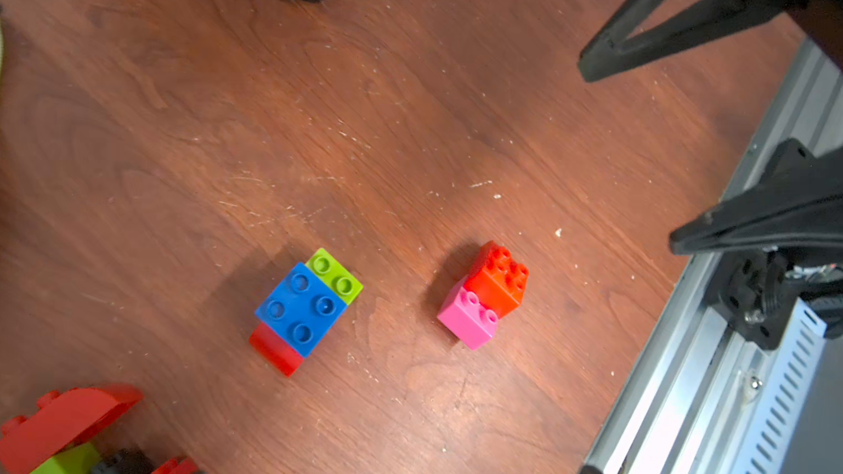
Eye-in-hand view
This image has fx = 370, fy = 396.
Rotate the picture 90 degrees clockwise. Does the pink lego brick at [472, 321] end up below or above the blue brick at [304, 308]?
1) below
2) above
1
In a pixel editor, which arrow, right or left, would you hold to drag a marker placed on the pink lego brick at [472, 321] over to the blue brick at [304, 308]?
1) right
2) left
2
